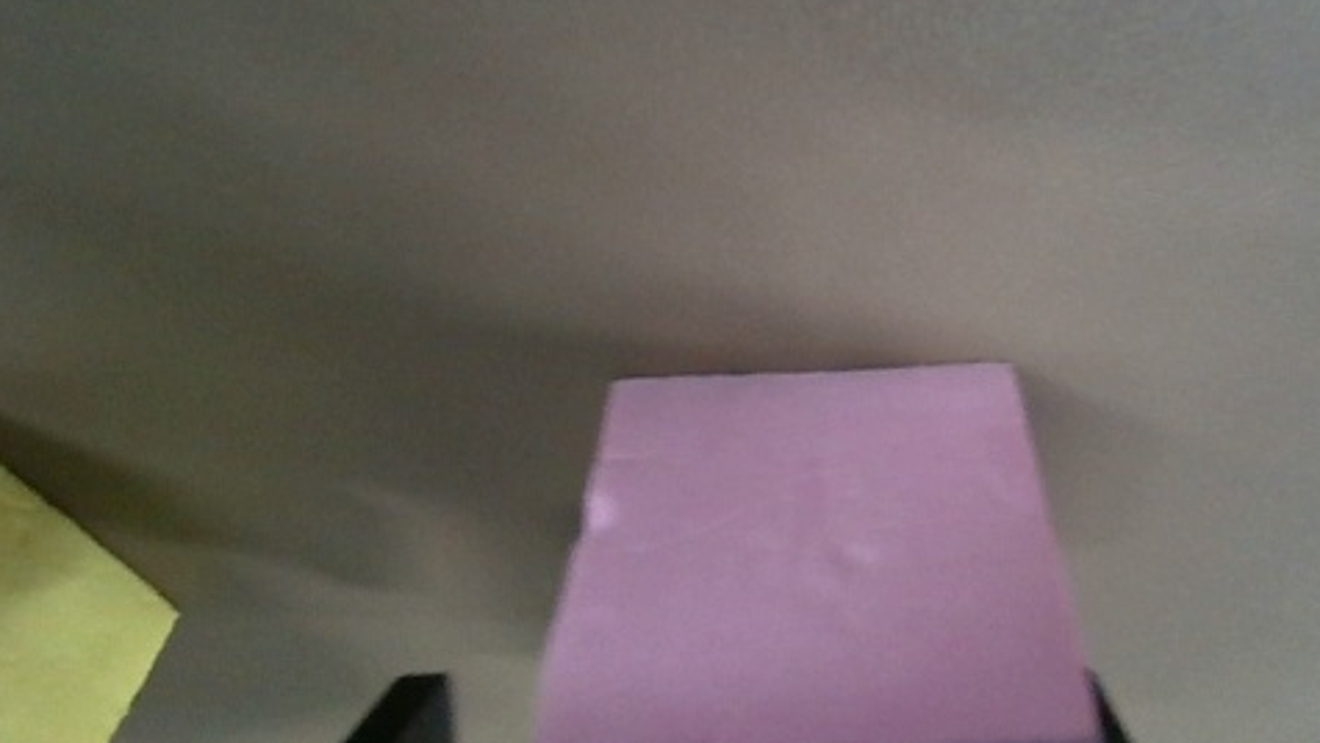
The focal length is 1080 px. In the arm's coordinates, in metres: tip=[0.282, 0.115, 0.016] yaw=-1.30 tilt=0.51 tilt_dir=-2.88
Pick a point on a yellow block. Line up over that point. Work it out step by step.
Yellow block: pixel (45, 636)
Where the gripper would land: (754, 571)
Error right in the image ≈ -0.109 m
Error up in the image ≈ 0.006 m, ignoring height (the point only appears below the landing spot because of the viewpoint)
Image right, in the arm's axes = (cos(yaw), sin(yaw)) = (cos(-1.30), sin(-1.30)) = (0.267, -0.964)
Image up, in the arm's axes = (-sin(yaw), cos(yaw)) = (0.964, 0.267)
Move = error right × image right + error up × image up = -0.109 × (0.267, -0.964) + 0.006 × (0.964, 0.267) = (-0.023, 0.107) m
New position = tip + move = (0.282, 0.115) + (-0.023, 0.107) = (0.259, 0.222) m
Length of the move = √((-0.023)² + 0.107²) = 0.109 m
Already lined up (within 0.02 m)? 0.109 ≥ 0.02, so no
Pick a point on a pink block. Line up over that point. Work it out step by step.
Pink block: pixel (816, 719)
Where the gripper would land: (754, 571)
Error right in the image ≈ 0.010 m
Error up in the image ≈ 0.045 m, ignoring height (the point only appears below the landing spot because of the viewpoint)
Image right, in the arm's axes = (cos(yaw), sin(yaw)) = (cos(-1.30), sin(-1.30)) = (0.267, -0.964)
Image up, in the arm's axes = (-sin(yaw), cos(yaw)) = (0.964, 0.267)
Move = error right × image right + error up × image up = 0.010 × (0.267, -0.964) + 0.045 × (0.964, 0.267) = (0.046, 0.002) m
New position = tip + move = (0.282, 0.115) + (0.046, 0.002) = (0.328, 0.117) m
Length of the move = √(0.046² + 0.002²) = 0.046 m
Already lined up (within 0.02 m)? 0.046 ≥ 0.02, so no
